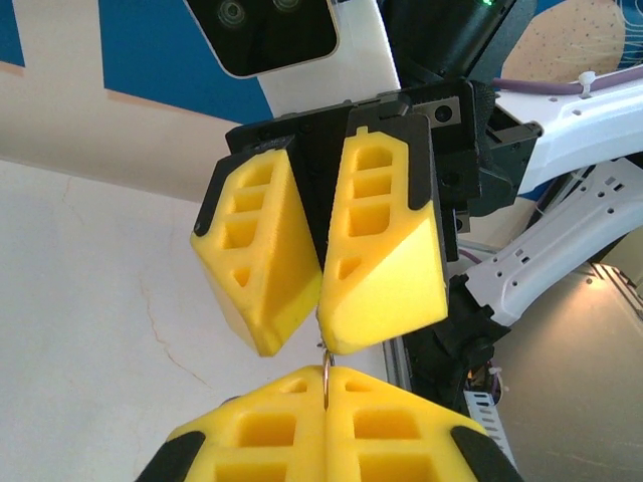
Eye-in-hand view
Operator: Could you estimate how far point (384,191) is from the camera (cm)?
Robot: 10.7 cm
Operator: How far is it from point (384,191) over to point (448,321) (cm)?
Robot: 37.8 cm
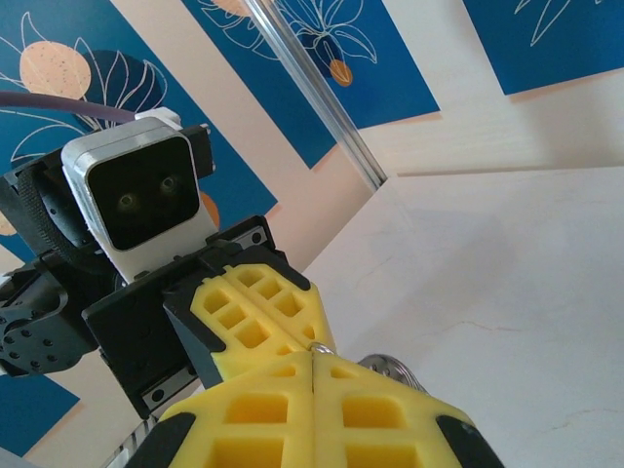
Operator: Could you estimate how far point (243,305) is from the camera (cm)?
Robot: 15.1 cm
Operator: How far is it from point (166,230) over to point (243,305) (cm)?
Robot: 5.0 cm
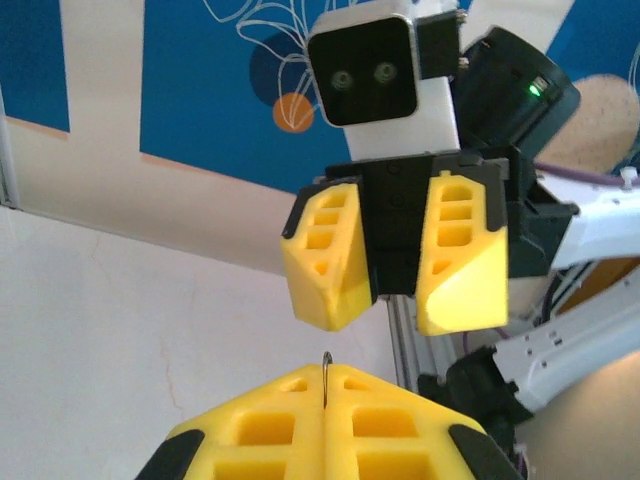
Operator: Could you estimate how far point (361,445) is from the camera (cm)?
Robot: 6.0 cm
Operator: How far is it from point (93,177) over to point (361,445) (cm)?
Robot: 74.4 cm
